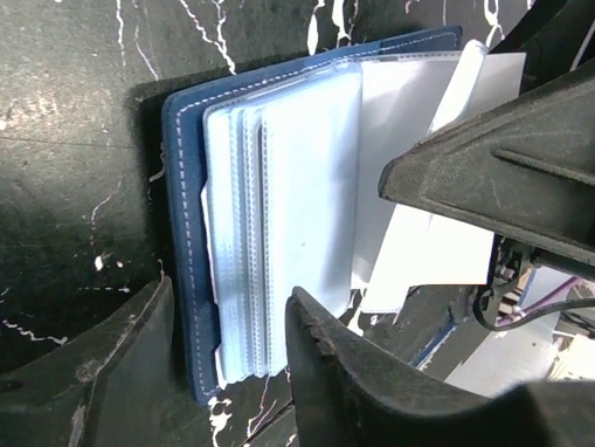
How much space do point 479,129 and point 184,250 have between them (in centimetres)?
9.4

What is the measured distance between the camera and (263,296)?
0.522 ft

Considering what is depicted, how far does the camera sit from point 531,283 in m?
0.515

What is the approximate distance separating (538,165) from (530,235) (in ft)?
0.074

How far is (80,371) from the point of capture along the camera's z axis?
0.079 meters

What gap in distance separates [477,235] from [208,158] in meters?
0.113

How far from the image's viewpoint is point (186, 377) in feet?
0.554

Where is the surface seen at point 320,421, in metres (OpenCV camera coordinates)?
(0.004, 0.032, 0.083)

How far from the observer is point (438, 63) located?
0.541 feet

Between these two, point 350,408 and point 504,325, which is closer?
point 350,408

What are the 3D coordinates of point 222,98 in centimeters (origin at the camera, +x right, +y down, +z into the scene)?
(-2.0, -3.3, 13.4)

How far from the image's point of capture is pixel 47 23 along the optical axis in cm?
10.1

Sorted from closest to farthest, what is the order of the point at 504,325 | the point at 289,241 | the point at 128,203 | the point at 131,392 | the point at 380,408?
the point at 380,408
the point at 131,392
the point at 128,203
the point at 289,241
the point at 504,325

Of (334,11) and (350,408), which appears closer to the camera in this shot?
(350,408)

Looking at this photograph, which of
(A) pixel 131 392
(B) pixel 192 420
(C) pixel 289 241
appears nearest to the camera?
(A) pixel 131 392

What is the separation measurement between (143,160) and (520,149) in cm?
11.2

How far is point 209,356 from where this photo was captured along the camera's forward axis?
6.33 inches

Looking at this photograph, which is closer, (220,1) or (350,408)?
(350,408)

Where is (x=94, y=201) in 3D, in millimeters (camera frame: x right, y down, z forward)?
(-51, -5, 121)

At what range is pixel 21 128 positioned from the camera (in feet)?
0.335

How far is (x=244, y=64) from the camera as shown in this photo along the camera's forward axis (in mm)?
148

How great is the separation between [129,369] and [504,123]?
0.127 meters

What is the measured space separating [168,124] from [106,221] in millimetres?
30
